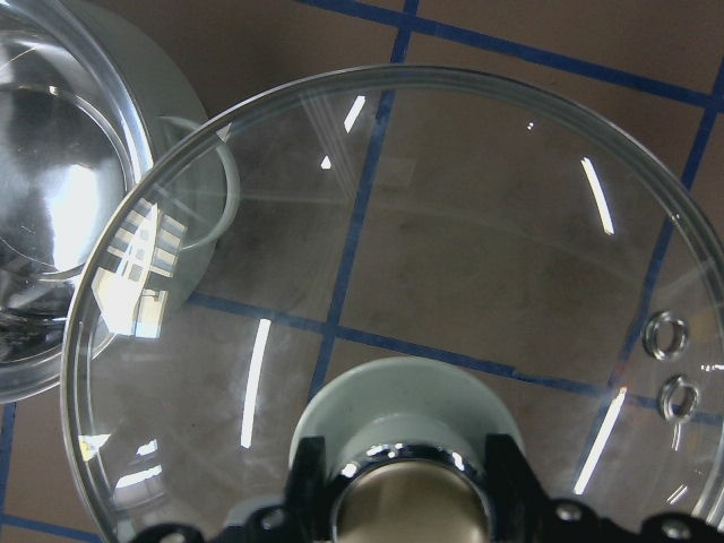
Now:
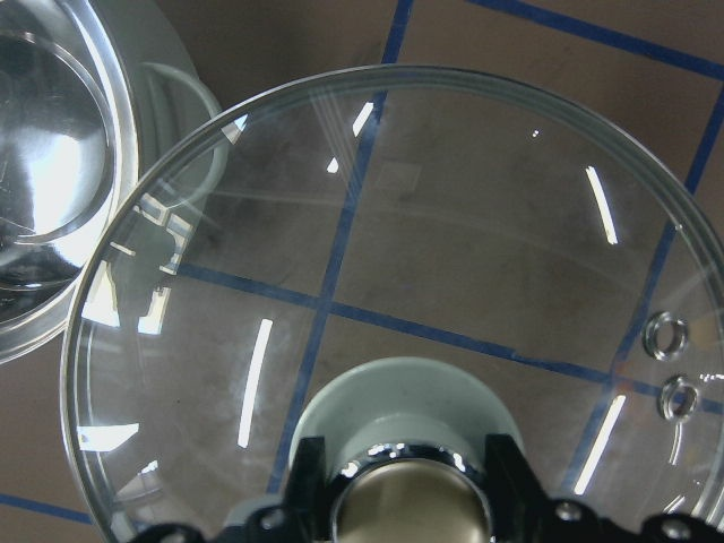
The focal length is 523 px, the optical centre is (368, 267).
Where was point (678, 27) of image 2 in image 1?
[658, 59]
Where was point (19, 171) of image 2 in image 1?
[43, 213]
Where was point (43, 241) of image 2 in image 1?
[66, 277]
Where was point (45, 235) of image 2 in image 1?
[68, 272]
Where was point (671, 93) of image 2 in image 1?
[655, 120]
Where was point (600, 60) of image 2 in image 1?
[585, 92]
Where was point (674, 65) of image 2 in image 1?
[657, 94]
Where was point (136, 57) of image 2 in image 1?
[154, 111]
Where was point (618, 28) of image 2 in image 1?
[601, 62]
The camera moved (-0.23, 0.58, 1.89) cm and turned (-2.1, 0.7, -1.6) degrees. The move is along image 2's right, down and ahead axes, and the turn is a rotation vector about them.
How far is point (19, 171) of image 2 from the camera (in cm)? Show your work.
Same point in image 1: (43, 213)
Lens distortion: small
Corrected for the turn = (43, 213) rotated by (2.1, -0.7, 1.6) degrees = (34, 184)
Disparity in x = 34 - 19 = 15 px
Pixels from centre = 34 - 368 = -334 px
Depth = (focal length * move right - pixels from centre * move ahead) / disparity = (523 * (-0.23) - (-334) * 1.89) / 15 = (-120.29 - (-631.26)) / 15 = 510.97 / 15 = 34.1 cm
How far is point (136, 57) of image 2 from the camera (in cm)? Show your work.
Same point in image 1: (154, 111)
Lens distortion: small
Corrected for the turn = (154, 111) rotated by (2.1, -0.7, 1.6) degrees = (149, 83)
Disparity in y = 83 - 57 = 26 px
Pixels from centre = 83 - 267 = -184 px
Depth = (focal length * move down - pixels from centre * move ahead) / disparity = (523 * 0.58 - (-184) * 1.89) / 26 = (303.34 - (-347.76)) / 26 = 651.1 / 26 = 25.0 cm
